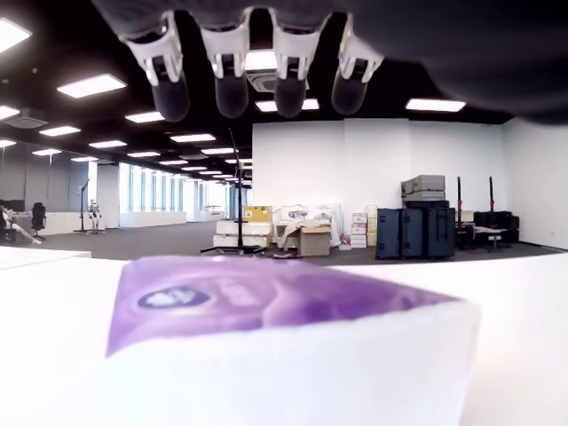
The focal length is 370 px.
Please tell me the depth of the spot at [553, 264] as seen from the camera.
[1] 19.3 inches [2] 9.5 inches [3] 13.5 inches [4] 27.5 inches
[1]

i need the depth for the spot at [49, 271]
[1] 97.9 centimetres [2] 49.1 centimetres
[2]

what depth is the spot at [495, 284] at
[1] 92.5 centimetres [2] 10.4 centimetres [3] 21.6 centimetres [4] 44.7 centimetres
[4]

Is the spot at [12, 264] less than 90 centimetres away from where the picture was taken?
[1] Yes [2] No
[1]

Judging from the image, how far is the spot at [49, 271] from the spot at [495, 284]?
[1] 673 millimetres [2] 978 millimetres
[1]

